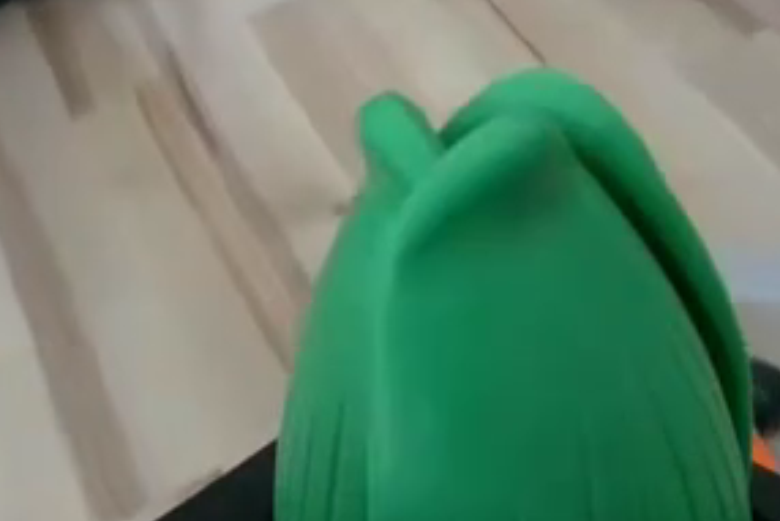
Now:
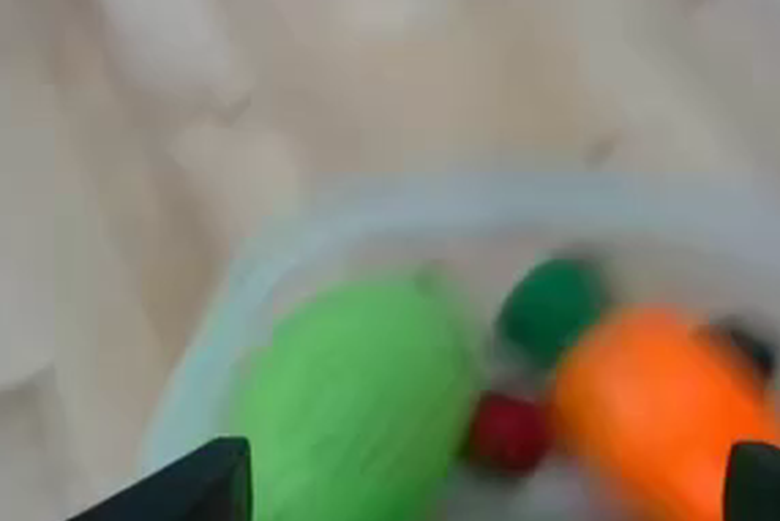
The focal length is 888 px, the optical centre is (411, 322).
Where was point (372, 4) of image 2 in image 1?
[446, 82]
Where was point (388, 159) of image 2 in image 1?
hidden
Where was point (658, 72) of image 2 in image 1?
[714, 111]
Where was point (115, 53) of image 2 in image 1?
[232, 164]
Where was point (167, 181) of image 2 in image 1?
[295, 280]
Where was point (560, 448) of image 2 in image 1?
hidden
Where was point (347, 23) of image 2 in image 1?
[426, 104]
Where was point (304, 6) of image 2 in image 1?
[386, 94]
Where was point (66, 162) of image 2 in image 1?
[209, 274]
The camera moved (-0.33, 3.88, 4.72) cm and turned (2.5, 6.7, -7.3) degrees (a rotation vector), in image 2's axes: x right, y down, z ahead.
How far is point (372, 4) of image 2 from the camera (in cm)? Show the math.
Match in image 1: (446, 82)
Lens distortion: small
With the camera's turn undone = (446, 82) rotated by (-2.5, -6.7, 7.3) degrees = (370, 123)
Disparity in y = 123 − 4 = 119 px
Pixels from centre = 123 − 322 = -199 px
Depth = (focal length × move down − pixels from centre × move ahead) ÷ disparity = (888 × 3.88 − (-199) × 4.72) ÷ 119 = (3445.44 − (-939.28)) ÷ 119 = 4384.72 ÷ 119 = 36.8 cm
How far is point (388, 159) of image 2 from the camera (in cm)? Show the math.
Match in image 1: hidden, so can't triangulate
Depth ≈ 31.5 cm
